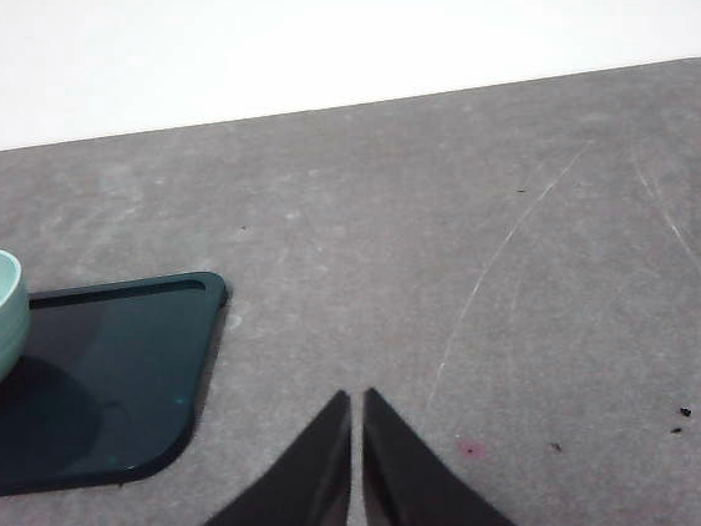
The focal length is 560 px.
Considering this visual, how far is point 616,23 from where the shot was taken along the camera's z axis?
66.7 cm

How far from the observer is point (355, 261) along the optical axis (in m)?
0.395

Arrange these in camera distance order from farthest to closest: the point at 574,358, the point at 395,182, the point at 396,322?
the point at 395,182 → the point at 396,322 → the point at 574,358

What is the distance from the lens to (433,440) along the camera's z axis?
10.09 inches

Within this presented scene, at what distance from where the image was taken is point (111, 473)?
0.841 feet

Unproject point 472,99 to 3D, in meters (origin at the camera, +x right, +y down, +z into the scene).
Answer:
(0.143, -0.192, 0.663)

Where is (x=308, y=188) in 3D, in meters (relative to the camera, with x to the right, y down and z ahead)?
(-0.038, -0.067, 0.508)

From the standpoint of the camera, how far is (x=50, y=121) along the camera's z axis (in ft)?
2.307

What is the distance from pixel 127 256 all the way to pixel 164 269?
0.047 m

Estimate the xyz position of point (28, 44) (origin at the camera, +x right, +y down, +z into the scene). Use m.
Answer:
(-0.372, -0.253, 0.658)

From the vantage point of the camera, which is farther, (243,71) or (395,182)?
(243,71)

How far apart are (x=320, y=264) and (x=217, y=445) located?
16.0 cm

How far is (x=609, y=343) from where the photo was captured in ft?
0.971

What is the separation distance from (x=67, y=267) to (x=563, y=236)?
0.370 metres

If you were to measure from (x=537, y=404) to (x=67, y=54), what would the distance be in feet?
2.151

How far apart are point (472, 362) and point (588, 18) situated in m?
0.542

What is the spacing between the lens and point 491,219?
420 millimetres

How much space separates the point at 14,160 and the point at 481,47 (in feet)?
1.872

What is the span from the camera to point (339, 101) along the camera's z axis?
70.2 centimetres

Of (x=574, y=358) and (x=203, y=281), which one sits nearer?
(x=574, y=358)

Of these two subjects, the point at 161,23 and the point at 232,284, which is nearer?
the point at 232,284

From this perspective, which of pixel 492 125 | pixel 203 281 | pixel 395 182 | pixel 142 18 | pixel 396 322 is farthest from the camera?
pixel 142 18

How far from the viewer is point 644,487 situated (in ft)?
0.736
